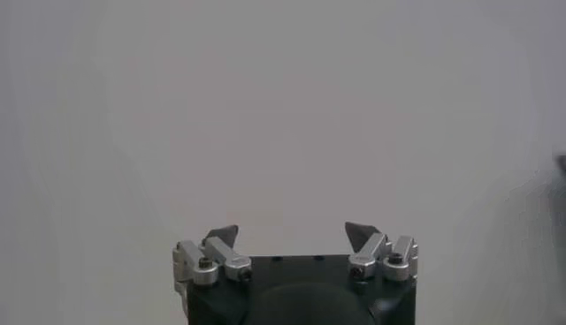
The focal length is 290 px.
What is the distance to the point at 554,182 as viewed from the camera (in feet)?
1.691

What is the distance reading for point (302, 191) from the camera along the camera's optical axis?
51.6 cm

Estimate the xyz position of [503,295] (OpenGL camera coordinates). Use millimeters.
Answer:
(377, -220, -497)

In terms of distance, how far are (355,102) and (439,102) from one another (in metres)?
0.167

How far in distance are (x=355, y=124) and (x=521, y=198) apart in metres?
0.326

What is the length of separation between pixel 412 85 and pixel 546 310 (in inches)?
17.51

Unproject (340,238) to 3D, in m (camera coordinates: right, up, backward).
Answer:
(0.100, -0.125, -0.519)

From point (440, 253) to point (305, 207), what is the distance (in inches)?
10.04

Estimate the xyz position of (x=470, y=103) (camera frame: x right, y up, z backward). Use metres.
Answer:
(0.350, 0.121, -0.546)

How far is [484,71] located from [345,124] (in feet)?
0.963

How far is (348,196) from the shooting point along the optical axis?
1.725ft

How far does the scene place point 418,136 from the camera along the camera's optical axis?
540 mm

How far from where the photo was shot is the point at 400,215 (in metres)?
0.530

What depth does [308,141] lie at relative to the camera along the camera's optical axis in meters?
0.513

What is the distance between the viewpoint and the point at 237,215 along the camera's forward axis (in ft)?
1.653

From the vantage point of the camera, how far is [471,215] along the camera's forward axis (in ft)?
1.707

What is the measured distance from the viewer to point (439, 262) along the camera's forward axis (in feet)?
1.686

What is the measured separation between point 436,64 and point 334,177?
0.935 feet
